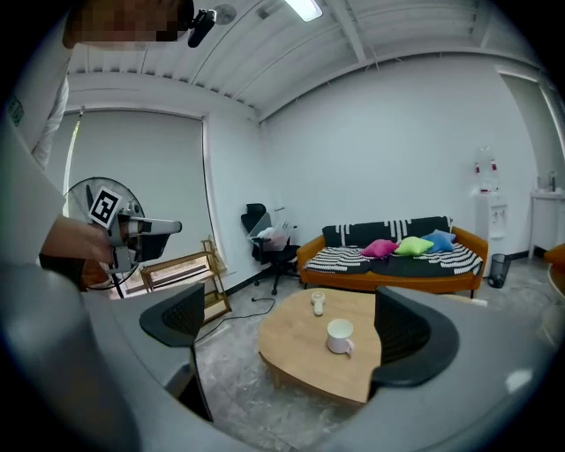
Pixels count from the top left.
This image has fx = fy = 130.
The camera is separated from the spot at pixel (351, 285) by 3 ft.
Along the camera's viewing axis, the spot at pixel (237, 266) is 5 ft out.
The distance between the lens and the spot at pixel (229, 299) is 5 ft.
